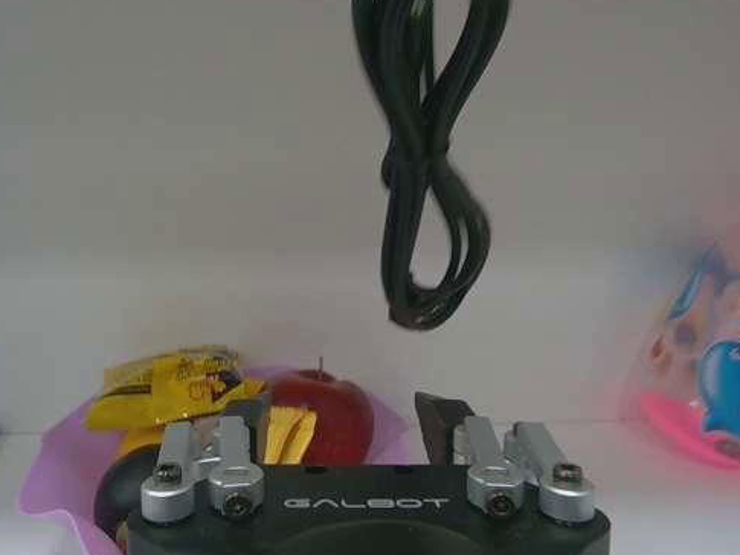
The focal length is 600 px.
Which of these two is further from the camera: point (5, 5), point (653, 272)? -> point (653, 272)
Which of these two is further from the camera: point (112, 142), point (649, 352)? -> point (649, 352)
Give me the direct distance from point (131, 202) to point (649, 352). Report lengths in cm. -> 42.7
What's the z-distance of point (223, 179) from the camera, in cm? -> 42.6
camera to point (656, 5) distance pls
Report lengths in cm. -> 43.0
